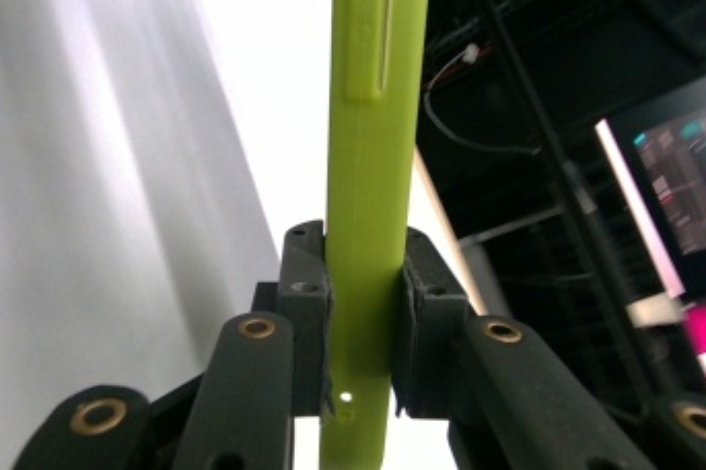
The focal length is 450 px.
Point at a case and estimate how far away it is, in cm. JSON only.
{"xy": [371, 184], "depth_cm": 7.9}
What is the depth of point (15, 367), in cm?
11.0
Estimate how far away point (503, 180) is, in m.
1.415
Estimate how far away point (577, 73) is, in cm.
129.1
